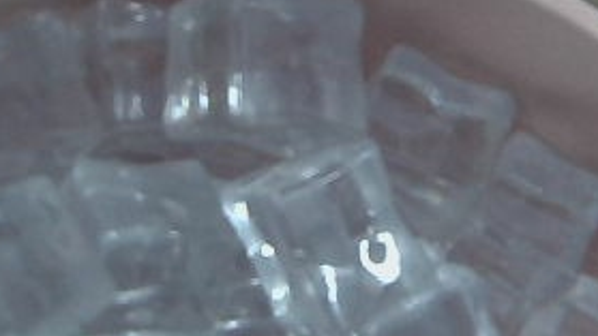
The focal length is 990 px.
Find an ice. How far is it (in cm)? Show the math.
Location: (440, 127)
Opposite edges: (397, 207), (454, 75)
Span in the image = √((454 - 397)² + (207 - 75)²) = 144 px
Actual span ≈ 2.5 cm
Distance from the camera = focal length × actual span / span in the image = 990 × 2.5 / 144 = 17.2 cm
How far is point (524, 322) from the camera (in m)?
0.173
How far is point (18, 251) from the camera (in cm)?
14.5
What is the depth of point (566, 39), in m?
0.142
